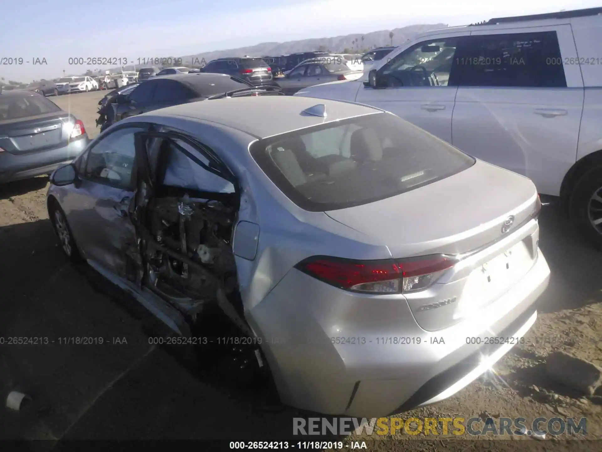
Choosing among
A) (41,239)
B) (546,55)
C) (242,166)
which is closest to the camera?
(242,166)

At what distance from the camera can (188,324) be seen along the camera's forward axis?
302cm

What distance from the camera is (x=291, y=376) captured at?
236 cm

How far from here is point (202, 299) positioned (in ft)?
10.0

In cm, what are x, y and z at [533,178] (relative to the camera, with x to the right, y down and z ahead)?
(219, -45, 472)

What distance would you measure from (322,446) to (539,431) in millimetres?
1132

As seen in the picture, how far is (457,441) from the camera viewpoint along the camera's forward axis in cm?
259

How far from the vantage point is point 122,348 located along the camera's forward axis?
11.7 ft

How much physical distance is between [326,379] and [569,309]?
2.30 m

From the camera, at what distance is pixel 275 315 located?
231 cm

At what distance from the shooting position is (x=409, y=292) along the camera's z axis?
2125 millimetres

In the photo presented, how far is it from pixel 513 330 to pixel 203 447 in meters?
1.73

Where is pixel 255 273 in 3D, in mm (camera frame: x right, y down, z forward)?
(-220, 226, 2396)

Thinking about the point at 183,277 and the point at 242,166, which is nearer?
the point at 242,166

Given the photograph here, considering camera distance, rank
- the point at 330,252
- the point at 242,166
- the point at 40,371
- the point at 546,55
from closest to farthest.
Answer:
the point at 330,252 < the point at 242,166 < the point at 40,371 < the point at 546,55

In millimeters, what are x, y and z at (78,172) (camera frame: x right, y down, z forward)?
(-1899, -457, 4285)

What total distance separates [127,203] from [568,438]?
300 centimetres

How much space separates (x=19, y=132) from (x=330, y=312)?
6.87m

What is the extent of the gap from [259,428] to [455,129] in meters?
3.65

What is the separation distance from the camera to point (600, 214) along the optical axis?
14.4ft

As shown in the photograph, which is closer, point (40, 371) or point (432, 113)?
point (40, 371)

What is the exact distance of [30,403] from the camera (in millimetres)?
3078

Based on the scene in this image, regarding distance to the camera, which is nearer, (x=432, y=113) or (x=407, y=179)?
(x=407, y=179)
